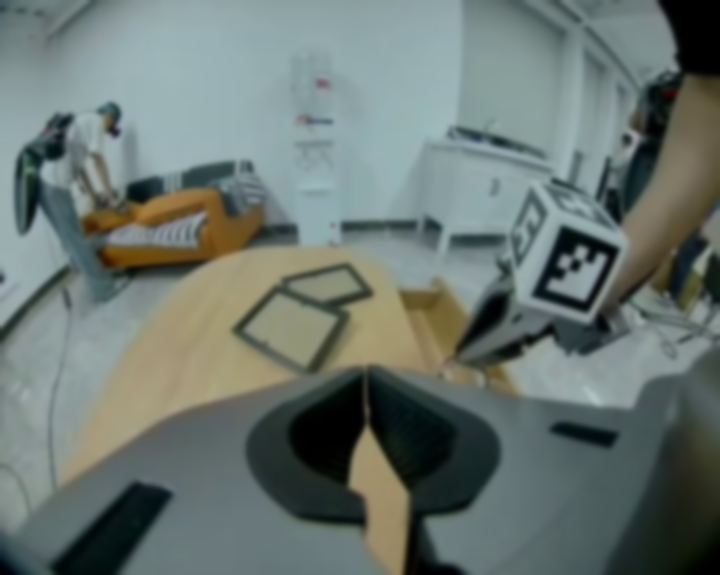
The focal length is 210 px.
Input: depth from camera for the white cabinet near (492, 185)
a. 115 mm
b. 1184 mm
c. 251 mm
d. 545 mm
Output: b. 1184 mm
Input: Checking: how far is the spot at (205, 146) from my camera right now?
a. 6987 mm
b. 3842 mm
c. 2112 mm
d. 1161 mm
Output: d. 1161 mm
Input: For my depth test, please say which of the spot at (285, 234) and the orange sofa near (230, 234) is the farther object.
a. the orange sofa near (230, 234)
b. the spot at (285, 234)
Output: b. the spot at (285, 234)
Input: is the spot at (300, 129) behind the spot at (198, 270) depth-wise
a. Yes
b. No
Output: a. Yes
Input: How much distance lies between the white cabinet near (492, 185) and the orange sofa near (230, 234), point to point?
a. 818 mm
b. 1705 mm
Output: b. 1705 mm
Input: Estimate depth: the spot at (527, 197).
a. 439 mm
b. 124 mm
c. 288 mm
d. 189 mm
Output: b. 124 mm
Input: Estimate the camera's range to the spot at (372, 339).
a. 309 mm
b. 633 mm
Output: a. 309 mm
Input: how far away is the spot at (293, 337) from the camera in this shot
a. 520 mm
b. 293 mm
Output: b. 293 mm
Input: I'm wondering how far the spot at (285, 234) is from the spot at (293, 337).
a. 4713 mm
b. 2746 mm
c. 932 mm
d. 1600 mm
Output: d. 1600 mm
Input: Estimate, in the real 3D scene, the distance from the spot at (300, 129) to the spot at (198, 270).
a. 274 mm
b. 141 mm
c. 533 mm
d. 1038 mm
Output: d. 1038 mm
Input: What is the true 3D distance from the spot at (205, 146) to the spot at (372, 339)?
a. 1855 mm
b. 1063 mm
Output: a. 1855 mm
